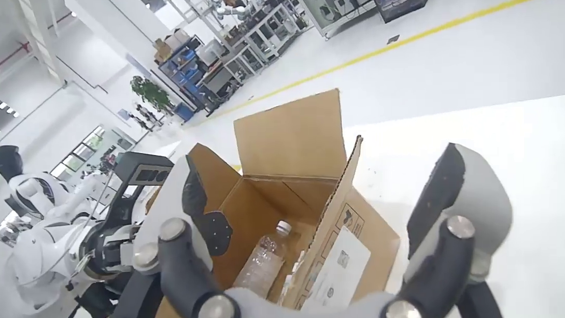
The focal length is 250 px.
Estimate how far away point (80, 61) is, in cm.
612.8
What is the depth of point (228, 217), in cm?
51.1
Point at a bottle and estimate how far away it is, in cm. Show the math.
Location: (261, 270)
Edges: (253, 250), (282, 265)
Size in the image = √((282 - 253)² + (265 - 250)²) = 33 px
True size ≈ 6.7 cm
Depth = focal length · true size / size in the image = 250 · 6.7 / 33 = 50.8 cm
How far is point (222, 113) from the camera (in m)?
4.81
